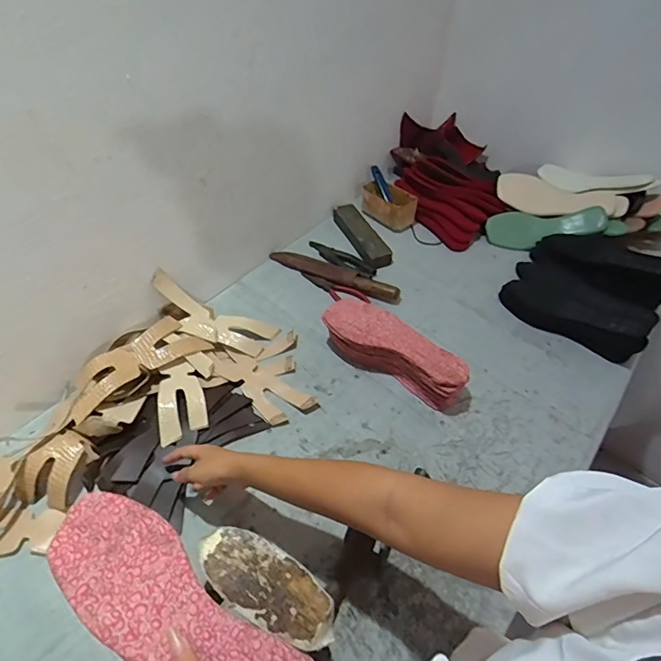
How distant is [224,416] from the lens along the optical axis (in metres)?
0.724

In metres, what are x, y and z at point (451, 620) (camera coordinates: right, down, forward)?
(0.145, 0.345, 0.552)

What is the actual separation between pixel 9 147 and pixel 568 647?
2.183ft

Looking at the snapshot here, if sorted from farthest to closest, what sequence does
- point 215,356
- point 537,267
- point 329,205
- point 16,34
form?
point 329,205 → point 537,267 → point 215,356 → point 16,34

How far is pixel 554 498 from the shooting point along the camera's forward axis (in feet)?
0.928

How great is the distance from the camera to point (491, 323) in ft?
2.957

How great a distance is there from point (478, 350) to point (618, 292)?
0.337 meters

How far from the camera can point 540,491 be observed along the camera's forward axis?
0.290 metres

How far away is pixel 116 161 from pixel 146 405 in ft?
1.161

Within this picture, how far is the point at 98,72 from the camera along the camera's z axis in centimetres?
54.4

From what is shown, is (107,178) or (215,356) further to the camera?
(215,356)

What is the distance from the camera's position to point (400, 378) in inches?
30.88

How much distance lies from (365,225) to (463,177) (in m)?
0.255

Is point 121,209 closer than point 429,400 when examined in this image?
Yes

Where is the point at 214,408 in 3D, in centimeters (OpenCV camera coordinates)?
(-18.1, 12.1, 72.6)

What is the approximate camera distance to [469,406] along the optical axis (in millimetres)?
769

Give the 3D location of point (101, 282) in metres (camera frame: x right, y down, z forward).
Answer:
(-0.340, -0.071, 0.689)

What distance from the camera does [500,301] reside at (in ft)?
3.082

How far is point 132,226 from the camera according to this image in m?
0.689

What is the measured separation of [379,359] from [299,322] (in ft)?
0.605

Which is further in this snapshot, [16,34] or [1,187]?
[1,187]

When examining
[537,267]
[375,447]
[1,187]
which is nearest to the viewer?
[1,187]

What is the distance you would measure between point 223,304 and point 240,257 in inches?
4.07
